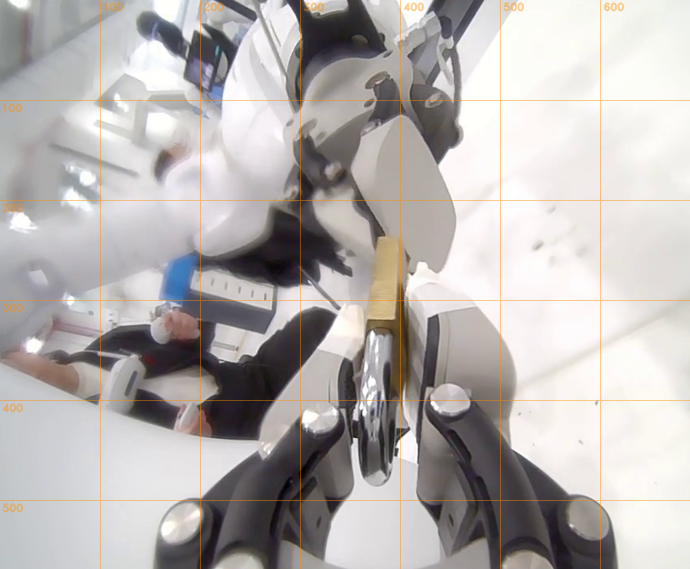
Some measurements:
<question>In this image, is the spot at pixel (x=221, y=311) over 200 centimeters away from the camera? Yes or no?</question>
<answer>Yes</answer>
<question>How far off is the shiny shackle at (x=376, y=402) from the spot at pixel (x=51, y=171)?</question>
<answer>573.6 centimeters</answer>
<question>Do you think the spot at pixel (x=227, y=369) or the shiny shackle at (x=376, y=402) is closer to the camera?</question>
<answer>The shiny shackle at (x=376, y=402)</answer>
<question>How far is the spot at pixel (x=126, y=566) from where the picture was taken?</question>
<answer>27.6 centimeters</answer>
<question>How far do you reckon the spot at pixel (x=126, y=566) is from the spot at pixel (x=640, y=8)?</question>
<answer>59.9 centimeters</answer>
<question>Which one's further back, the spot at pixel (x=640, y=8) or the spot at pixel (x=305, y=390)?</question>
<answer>The spot at pixel (x=640, y=8)</answer>
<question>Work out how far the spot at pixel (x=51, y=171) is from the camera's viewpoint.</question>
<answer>465.1 centimeters</answer>
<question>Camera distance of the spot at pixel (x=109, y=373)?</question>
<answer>106.5 centimeters</answer>
